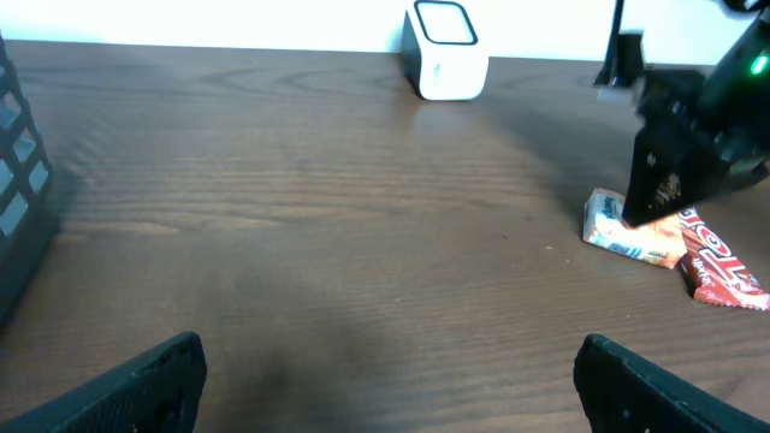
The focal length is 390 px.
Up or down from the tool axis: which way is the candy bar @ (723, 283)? Down
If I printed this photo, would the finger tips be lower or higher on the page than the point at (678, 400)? Higher
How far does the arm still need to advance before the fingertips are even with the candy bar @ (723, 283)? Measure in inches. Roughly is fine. 7 inches
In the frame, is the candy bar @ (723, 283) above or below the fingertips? Above
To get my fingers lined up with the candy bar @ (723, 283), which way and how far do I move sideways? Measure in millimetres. Right by 265 millimetres
